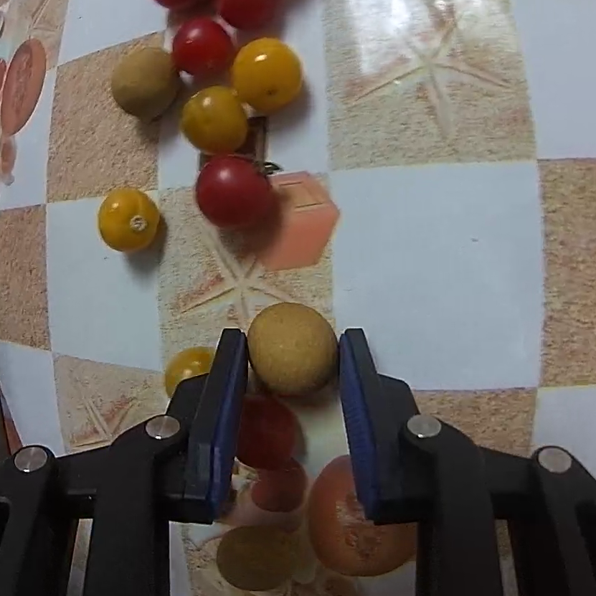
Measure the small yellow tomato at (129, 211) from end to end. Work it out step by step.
Actual size ≈ 2.1 cm
Edges: (129, 188), (129, 251)
Size in pixels = 251 − 188 = 63 px
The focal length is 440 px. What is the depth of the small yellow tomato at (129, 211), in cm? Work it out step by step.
Depth = focal length × actual size ÷ size in pixels = 440 × 2.1 ÷ 63 = 14.7 cm
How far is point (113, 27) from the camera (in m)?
0.167
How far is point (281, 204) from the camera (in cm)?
13.8
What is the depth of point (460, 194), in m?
0.119
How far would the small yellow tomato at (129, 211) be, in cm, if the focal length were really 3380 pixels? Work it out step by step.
Depth = focal length × actual size ÷ size in pixels = 3380 × 2.1 ÷ 63 = 112.7 cm
